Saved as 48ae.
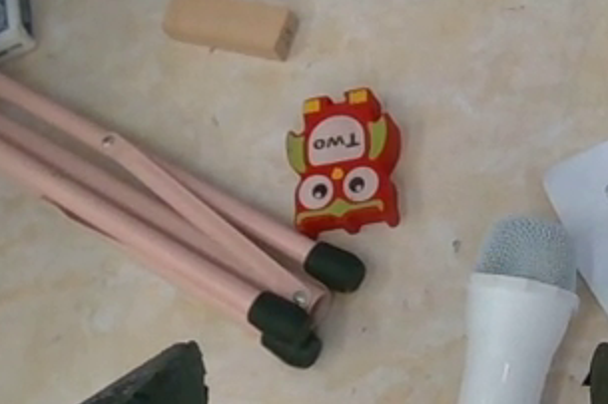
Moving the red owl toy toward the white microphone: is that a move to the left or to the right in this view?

right

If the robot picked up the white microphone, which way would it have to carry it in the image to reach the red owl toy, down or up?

up

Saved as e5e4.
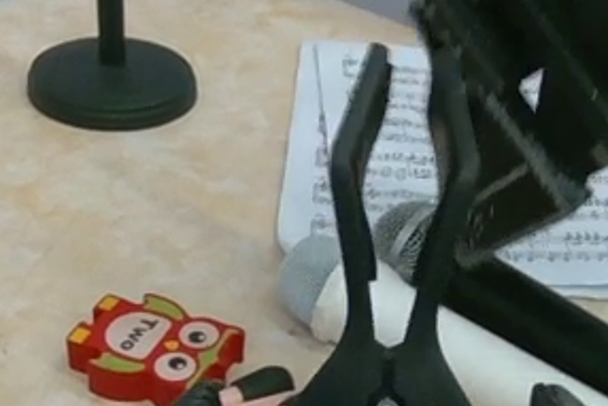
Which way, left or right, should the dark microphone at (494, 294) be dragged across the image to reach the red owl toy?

left

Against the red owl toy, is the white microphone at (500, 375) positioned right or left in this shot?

right

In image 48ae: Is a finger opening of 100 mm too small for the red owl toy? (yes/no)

No

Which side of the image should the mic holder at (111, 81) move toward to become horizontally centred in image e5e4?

right

